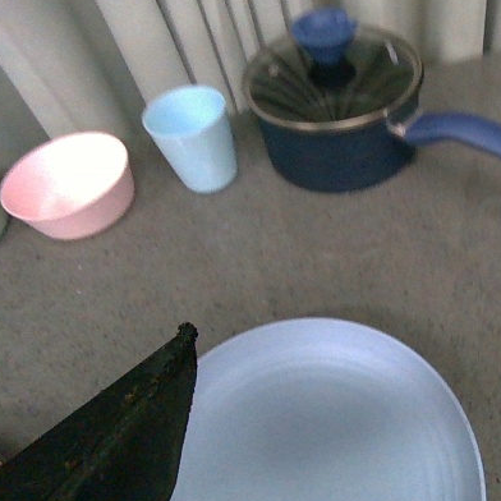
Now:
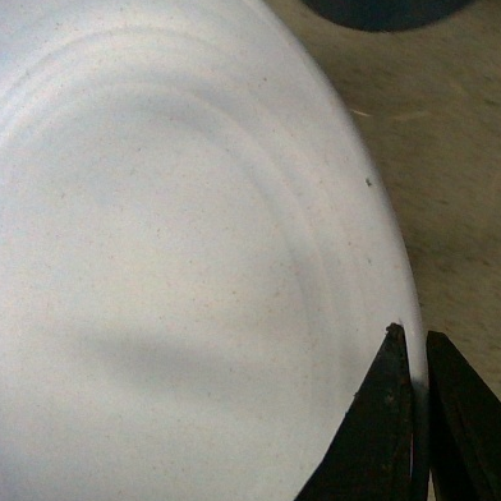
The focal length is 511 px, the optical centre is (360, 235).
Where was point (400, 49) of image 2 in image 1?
[359, 201]
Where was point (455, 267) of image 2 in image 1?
[421, 332]
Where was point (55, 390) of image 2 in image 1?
hidden
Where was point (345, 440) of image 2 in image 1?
on the gripper
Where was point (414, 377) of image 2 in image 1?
on the gripper
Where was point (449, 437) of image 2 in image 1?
on the gripper
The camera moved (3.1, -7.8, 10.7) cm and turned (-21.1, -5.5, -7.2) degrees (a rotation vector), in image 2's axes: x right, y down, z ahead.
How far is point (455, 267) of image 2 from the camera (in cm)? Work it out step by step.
Match in image 1: (421, 332)
Lens distortion: small
Corrected for the turn = (421, 332) rotated by (21.1, 5.5, 7.2) degrees = (471, 152)
Parallax in y = 152 - 267 = -115 px
Pixels from centre = 152 - 235 = -83 px
Depth = (focal length × move down - pixels from centre × move ahead) / parallax = (511 × (-7.8) - (-83) × 10.7) / (-115) = (-3985.8 - (-888.1)) / (-115) = -3097.7 / (-115) = 26.9 cm
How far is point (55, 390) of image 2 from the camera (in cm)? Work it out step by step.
Match in image 1: hidden, so can't triangulate
Estimated depth ≈ 15.7 cm
